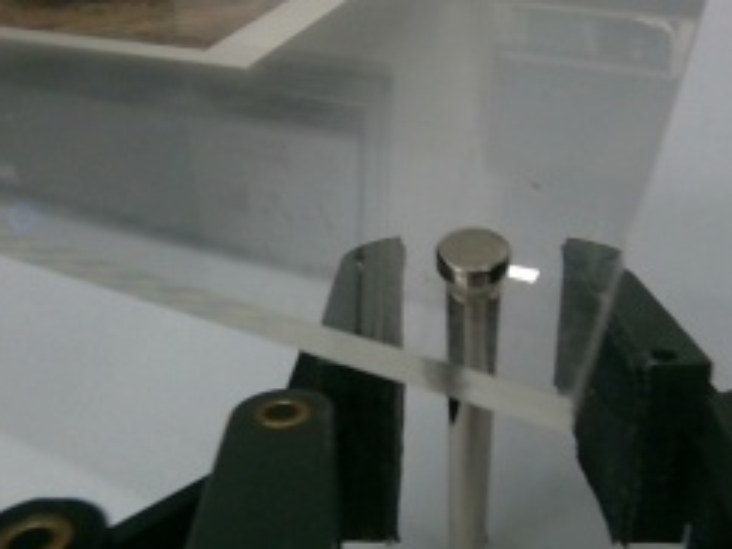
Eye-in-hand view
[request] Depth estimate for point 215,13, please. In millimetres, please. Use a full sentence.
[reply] In this image, the depth of point 215,13 is roughly 141 mm.
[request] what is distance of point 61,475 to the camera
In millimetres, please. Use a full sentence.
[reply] From the lens, point 61,475 is about 140 mm away.
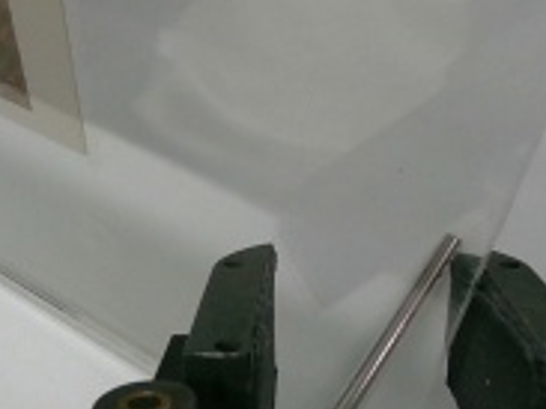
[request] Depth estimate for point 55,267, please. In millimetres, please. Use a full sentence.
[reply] In this image, the depth of point 55,267 is roughly 175 mm.
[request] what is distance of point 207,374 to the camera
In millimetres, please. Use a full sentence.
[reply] From the lens, point 207,374 is about 73 mm away.
